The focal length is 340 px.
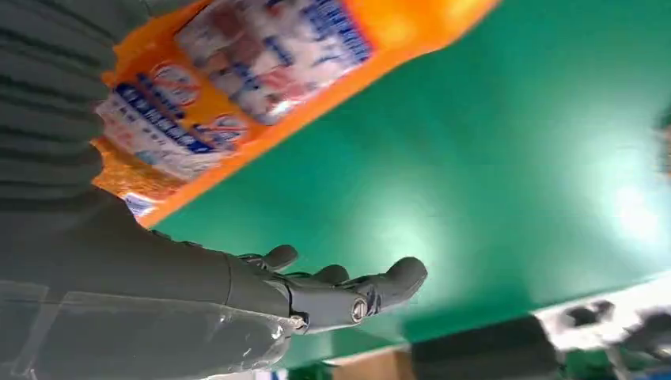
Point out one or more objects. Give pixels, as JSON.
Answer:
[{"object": "bottle", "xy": [262, 71]}]

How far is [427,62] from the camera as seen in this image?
7.64 inches

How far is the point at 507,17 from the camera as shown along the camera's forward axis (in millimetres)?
177

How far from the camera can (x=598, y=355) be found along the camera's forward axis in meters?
1.771

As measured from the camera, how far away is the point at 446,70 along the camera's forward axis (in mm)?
198
